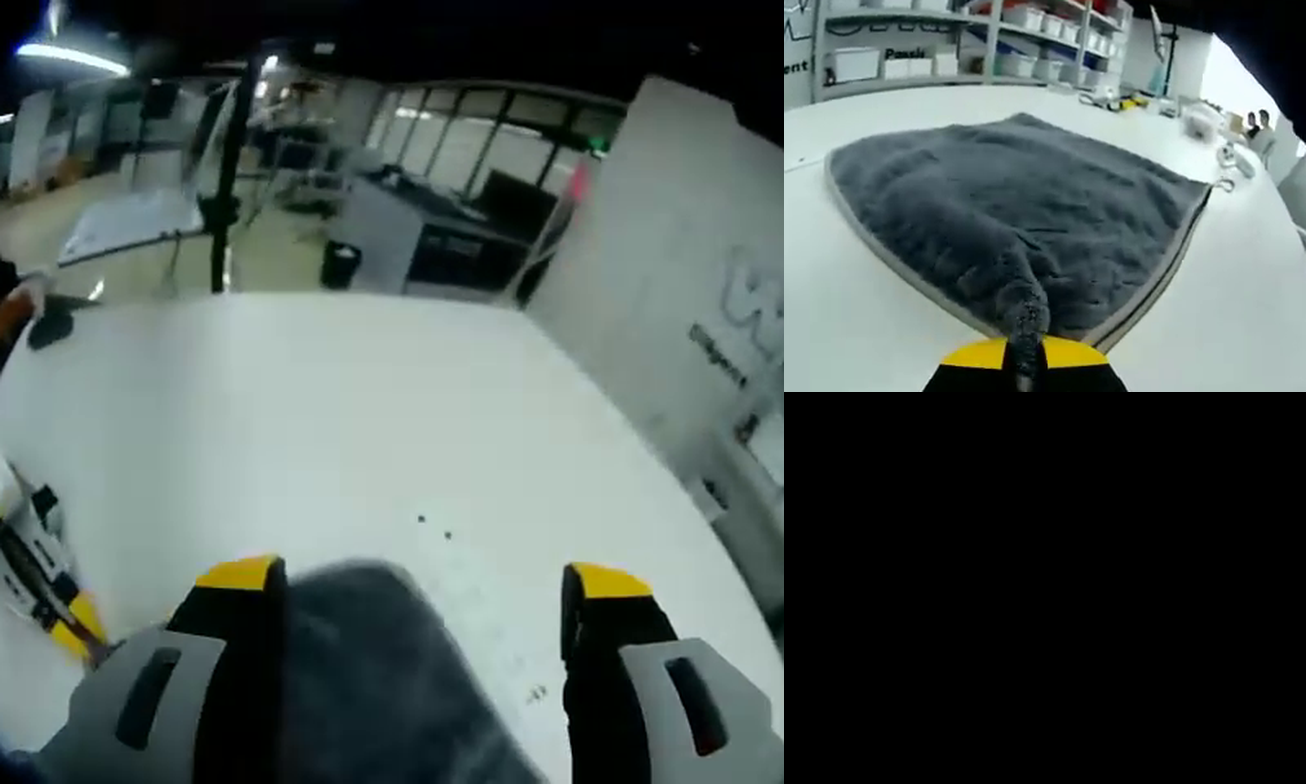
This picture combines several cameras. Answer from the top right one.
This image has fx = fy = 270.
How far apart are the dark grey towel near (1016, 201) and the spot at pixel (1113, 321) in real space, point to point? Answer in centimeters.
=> about 11.9 cm
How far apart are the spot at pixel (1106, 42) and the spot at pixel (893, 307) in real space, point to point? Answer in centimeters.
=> about 441.7 cm
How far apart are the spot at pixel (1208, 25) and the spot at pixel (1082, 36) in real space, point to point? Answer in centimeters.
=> about 313.2 cm
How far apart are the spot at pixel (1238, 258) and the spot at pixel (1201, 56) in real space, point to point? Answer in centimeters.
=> about 579.4 cm
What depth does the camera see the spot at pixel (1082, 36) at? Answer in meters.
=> about 3.104 m
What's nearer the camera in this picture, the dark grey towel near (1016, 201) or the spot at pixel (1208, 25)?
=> the dark grey towel near (1016, 201)
